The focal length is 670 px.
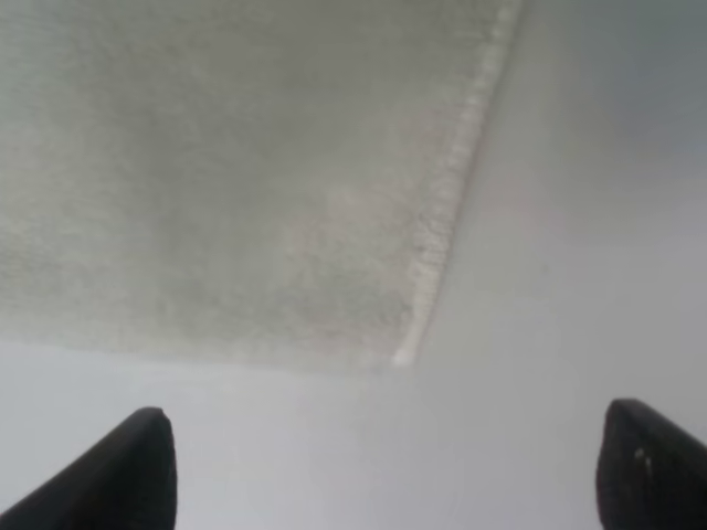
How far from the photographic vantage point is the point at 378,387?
6.58 inches

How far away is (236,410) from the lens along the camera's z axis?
0.549 ft

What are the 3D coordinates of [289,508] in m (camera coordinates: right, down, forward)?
(-0.017, 0.066, 0.180)

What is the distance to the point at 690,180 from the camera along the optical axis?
5.93 inches

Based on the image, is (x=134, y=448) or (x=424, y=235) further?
(x=424, y=235)

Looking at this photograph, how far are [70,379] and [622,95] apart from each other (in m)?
0.140

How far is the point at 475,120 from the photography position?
0.468 feet

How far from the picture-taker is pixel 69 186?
0.144m

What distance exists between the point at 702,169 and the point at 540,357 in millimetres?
56

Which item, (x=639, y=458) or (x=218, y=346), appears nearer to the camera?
(x=639, y=458)

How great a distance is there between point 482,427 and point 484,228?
2.16 inches

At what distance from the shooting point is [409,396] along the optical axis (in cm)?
16.9

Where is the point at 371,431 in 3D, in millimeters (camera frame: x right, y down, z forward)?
(5, 43, 172)

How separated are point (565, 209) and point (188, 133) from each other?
0.275 feet

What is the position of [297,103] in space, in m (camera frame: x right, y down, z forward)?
(-0.011, -0.033, 0.139)

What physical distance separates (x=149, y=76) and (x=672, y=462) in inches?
4.51

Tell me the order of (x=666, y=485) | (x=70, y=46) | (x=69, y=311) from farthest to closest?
1. (x=69, y=311)
2. (x=70, y=46)
3. (x=666, y=485)

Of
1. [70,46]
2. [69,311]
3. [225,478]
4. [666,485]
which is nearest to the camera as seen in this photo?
[666,485]

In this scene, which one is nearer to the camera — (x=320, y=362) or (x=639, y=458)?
(x=639, y=458)

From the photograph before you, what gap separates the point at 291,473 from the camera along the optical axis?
17.6 centimetres

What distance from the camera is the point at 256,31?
5.27 inches

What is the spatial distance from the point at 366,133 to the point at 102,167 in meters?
0.056

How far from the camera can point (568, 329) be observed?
0.164 m
